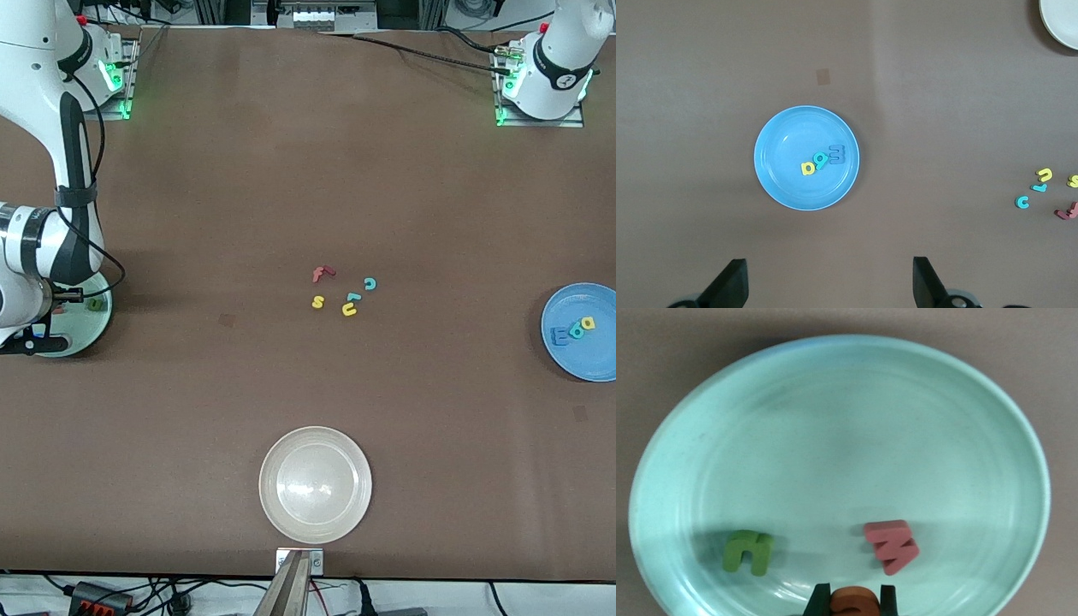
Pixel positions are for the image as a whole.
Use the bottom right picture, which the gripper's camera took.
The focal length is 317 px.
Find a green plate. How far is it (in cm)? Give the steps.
Position in the image: (966, 415)
Edges: (632, 489), (1049, 483)
Span in pixels = √((1049 - 632)² + (489 - 483)²) = 417 px
Real span ≈ 18.2 cm
Depth = focal length · real span / span in pixels = 317 · 18.2 / 417 = 13.8 cm
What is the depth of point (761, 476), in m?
0.154
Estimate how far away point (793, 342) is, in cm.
10.7
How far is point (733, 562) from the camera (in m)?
0.165
